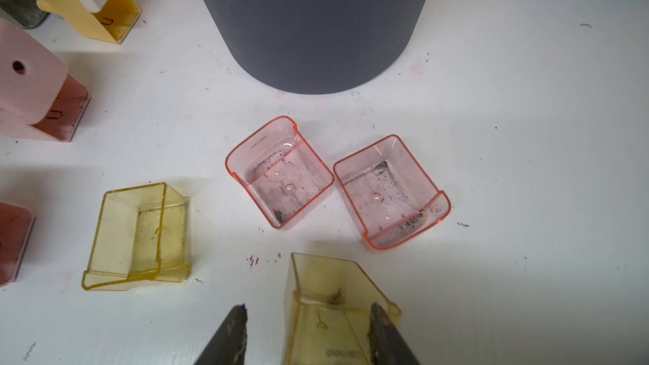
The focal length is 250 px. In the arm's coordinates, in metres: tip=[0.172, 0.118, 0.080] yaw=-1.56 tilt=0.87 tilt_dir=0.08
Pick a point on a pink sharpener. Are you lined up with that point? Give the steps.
Pink sharpener: pixel (32, 112)
Where the gripper would land if lowered straight down: (318, 312)
Offset right in the picture: about -0.211 m
Offset up in the picture: about 0.124 m
Picture right, in the arm's axes = (cos(yaw), sin(yaw)) = (cos(-1.56), sin(-1.56)) = (0.011, -1.000)
Picture up, in the arm's axes = (-sin(yaw), cos(yaw)) = (1.000, 0.011)
Move = offset right * picture right + offset up * picture up = -0.211 * (0.011, -1.000) + 0.124 * (1.000, 0.011) = (0.122, 0.212) m
Goal = tip + move = (0.172, 0.118) + (0.122, 0.212) = (0.294, 0.330) m
Length of the move = sqrt(0.122^2 + 0.212^2) = 0.245 m
Lined up (within 0.02 m)? 0.245 >= 0.02, so no
